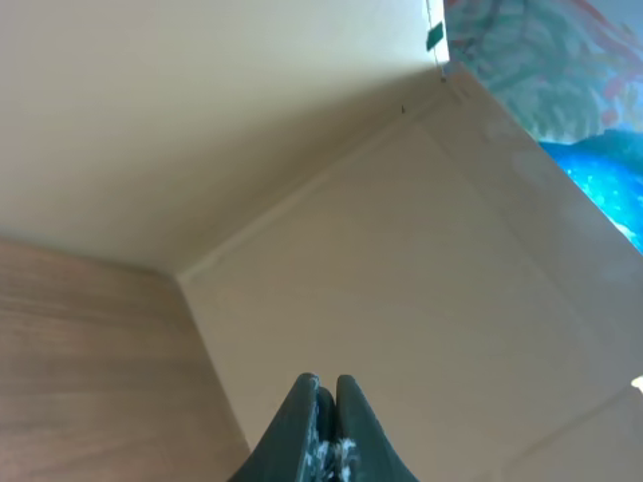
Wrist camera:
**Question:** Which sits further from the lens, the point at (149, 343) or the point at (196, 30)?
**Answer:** Of the point at (196, 30) and the point at (149, 343), the one with the larger depth is the point at (149, 343).

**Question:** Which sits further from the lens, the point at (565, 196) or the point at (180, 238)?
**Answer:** Of the point at (180, 238) and the point at (565, 196), the one with the larger depth is the point at (180, 238).

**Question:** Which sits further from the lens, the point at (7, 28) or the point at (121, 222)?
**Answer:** Of the point at (121, 222) and the point at (7, 28), the one with the larger depth is the point at (121, 222).

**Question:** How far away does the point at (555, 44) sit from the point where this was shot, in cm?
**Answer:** Seen from the camera, the point at (555, 44) lies at a depth of 248.3 centimeters.

